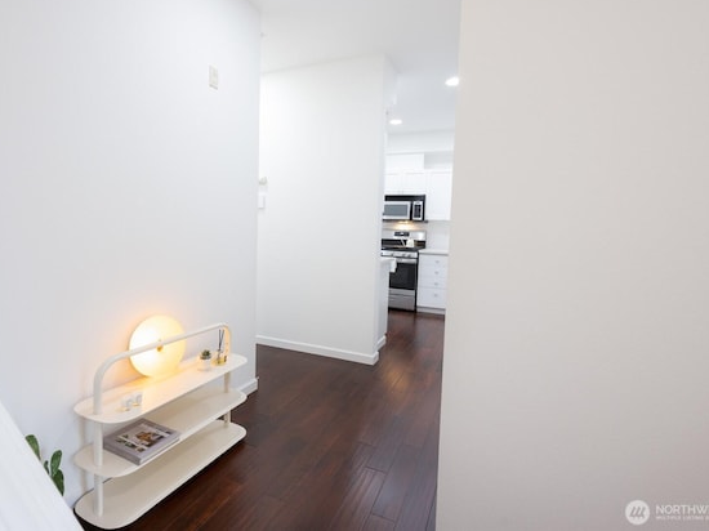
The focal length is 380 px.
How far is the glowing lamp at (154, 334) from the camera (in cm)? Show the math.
Edge pixels: (155, 315), (155, 378)
Actual span ≈ 30.8 cm
Span in pixels = 378 − 315 = 63 px
Depth = focal length × actual span / span in pixels = 380 × 30.8 / 63 = 185.8 cm
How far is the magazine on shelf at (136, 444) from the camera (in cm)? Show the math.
Edge pixels: (103, 447), (178, 433)
Actual span ≈ 34.6 cm
Span in pixels = √((178 − 103)² + (447 − 433)²) = 76 px
Depth = focal length × actual span / span in pixels = 380 × 34.6 / 76 = 173.0 cm
